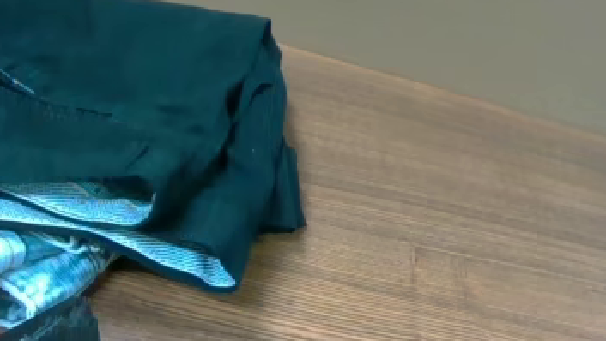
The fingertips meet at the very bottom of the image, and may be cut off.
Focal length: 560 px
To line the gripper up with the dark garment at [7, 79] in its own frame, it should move 0.203 m to the left and 0.038 m down.
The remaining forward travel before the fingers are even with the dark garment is 0.216 m.
